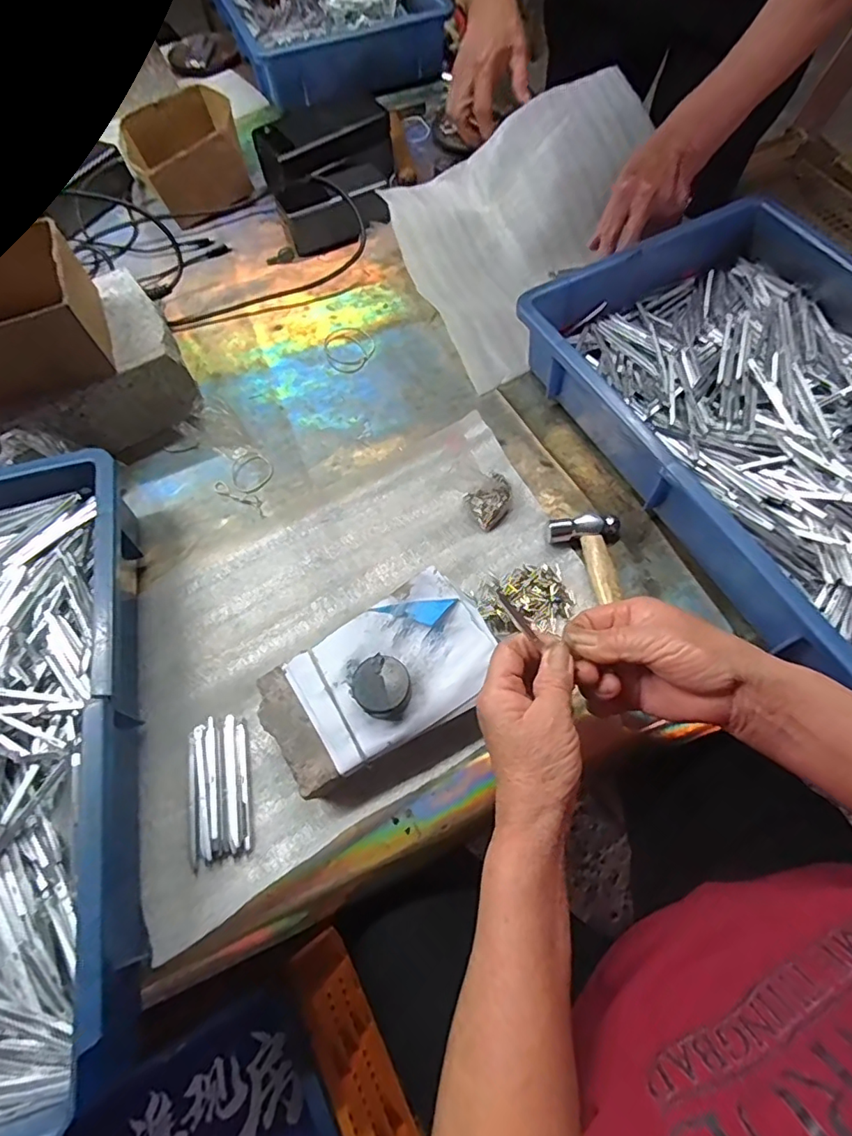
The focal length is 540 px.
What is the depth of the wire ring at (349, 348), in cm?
58.5
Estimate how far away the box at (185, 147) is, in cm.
68.0
